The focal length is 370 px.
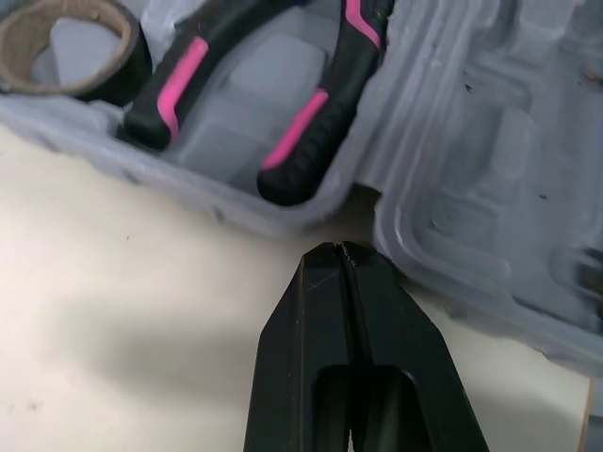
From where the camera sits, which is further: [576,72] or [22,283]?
[576,72]

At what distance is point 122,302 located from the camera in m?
0.09

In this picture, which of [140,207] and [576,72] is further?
[576,72]

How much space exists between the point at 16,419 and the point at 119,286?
35mm

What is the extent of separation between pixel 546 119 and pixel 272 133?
0.297 ft

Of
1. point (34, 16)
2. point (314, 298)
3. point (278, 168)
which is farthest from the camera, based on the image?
point (34, 16)

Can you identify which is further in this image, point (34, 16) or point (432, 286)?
point (34, 16)

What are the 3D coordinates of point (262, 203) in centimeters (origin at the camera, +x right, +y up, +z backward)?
(-0.9, 0.5, -8.7)

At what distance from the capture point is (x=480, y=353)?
94 mm

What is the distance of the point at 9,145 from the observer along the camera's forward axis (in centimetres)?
10.2

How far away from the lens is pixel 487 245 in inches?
3.96

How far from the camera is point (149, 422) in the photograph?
83mm

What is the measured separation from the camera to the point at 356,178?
0.298 feet

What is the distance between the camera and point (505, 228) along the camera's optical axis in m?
0.10

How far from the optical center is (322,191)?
9.0cm

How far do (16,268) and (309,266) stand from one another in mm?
76

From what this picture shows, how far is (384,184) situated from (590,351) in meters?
0.06

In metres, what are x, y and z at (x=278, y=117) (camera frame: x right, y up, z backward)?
(-0.006, 0.032, -0.110)

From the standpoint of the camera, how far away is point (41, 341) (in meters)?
0.09

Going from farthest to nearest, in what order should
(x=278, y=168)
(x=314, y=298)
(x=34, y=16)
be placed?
(x=34, y=16)
(x=278, y=168)
(x=314, y=298)

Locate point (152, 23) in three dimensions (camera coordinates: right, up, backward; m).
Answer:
(-0.046, 0.063, -0.114)

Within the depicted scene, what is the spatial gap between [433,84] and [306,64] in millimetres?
41

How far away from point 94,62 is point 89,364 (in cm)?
8.5
